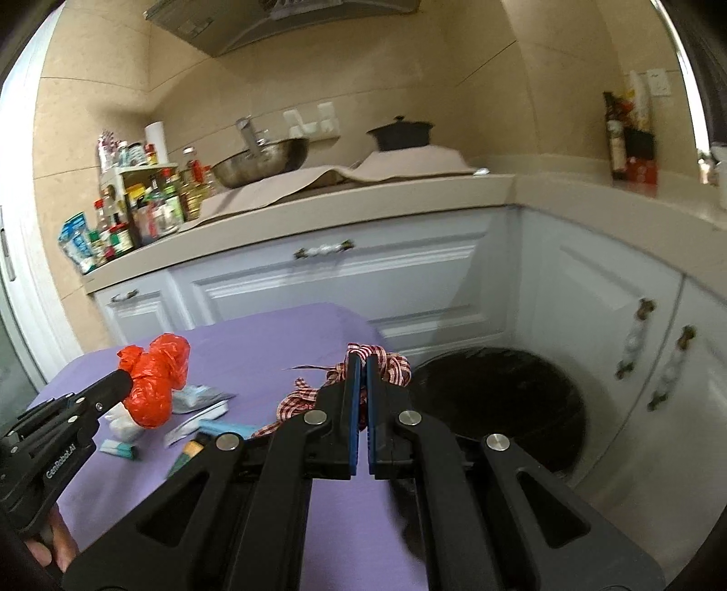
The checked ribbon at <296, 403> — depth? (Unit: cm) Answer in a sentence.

The estimated depth of the checked ribbon at <296, 403> from the camera is 13.8 cm.

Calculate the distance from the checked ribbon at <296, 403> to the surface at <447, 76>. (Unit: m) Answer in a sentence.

Measured point to point, the checked ribbon at <296, 403> and the surface at <447, 76> are 1.203 m apart.

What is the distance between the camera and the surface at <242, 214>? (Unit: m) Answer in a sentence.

In this image, the depth of the surface at <242, 214> is roughly 0.507 m.

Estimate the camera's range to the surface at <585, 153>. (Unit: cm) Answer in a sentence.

Along the camera's viewing axis, the surface at <585, 153> is 50.3 cm out.

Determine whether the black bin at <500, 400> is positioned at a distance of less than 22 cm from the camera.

no

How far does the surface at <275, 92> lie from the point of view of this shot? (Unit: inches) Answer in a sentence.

In this image, the depth of the surface at <275, 92> is roughly 33.5 in.

